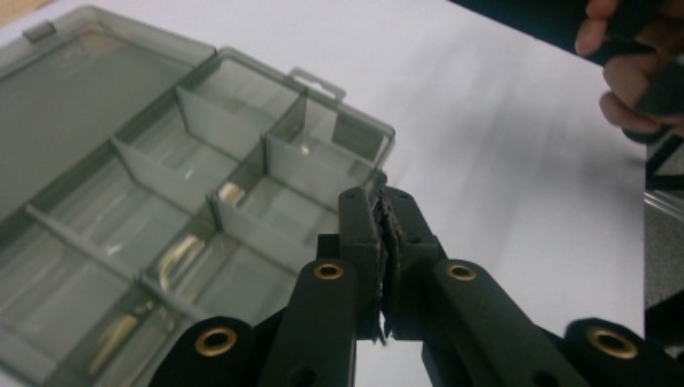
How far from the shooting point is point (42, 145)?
219 millimetres

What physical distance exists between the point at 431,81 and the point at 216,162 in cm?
19.9

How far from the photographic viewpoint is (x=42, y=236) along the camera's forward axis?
17.7 cm

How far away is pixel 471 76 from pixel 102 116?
305 millimetres

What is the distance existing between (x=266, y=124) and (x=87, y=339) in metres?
0.17

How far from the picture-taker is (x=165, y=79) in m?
0.26

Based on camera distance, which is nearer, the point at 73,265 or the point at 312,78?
the point at 73,265

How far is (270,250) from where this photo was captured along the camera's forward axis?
0.647 feet

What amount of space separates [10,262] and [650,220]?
57.42 inches

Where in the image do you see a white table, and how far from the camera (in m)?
(499,162), 0.278 m

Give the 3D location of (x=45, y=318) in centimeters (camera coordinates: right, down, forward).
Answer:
(-14.8, 6.2, 17.3)

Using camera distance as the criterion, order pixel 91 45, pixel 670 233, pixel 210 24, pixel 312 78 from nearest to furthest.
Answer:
pixel 312 78 → pixel 91 45 → pixel 210 24 → pixel 670 233

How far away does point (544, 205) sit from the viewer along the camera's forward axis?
0.26 meters

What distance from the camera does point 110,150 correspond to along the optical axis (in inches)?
7.28

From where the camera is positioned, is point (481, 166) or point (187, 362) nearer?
point (187, 362)

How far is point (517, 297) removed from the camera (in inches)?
8.74

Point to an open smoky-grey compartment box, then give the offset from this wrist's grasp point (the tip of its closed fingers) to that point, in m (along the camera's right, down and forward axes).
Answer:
[162, 200], offset (-0.121, -0.003, 0.102)

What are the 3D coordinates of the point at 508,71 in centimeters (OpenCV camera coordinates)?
(16.3, -11.9, 34.1)

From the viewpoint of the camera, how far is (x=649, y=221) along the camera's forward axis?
108.4 centimetres
